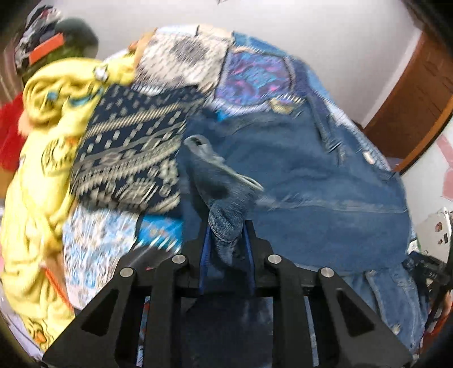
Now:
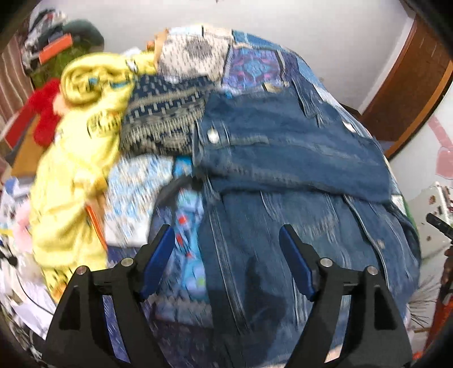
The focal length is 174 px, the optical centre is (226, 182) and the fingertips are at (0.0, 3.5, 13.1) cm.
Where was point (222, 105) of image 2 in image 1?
[207, 134]
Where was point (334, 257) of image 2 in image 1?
out of view
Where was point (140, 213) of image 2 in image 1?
[98, 285]
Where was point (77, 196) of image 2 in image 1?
[32, 252]
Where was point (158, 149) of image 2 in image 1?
[116, 203]
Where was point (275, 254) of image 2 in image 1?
out of view
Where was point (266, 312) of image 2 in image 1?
out of view
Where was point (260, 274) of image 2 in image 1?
out of view
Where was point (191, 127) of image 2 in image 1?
[162, 167]
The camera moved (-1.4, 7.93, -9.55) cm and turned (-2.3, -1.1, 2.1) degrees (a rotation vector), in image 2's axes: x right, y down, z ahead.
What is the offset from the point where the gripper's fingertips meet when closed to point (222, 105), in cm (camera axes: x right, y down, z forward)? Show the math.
Same point in image 1: (207, 134)
Lens distortion: too large to triangulate
Depth by eye ≈ 30.1 cm
Right of the camera ≈ -0.8 cm
Down from the camera ≈ -14.3 cm
Offset = (right, down, depth) − fingertips = (-0.8, -14.3, 30.1) − (0.0, 3.5, 13.1) = (-0.8, -17.8, 17.0) cm
Would the fingertips close on that exact spot? no
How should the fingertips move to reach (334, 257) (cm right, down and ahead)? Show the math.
Same point in image 1: out of view, so can't triangulate
Depth by eye ≈ 15.6 cm
Right of the camera ≈ 12.2 cm
Down from the camera ≈ 8.5 cm
Offset = (right, down, depth) − fingertips = (12.2, 8.5, 15.6) − (0.0, 3.5, 13.1) = (12.2, 5.0, 2.5) cm
Would the fingertips close on that exact spot? no
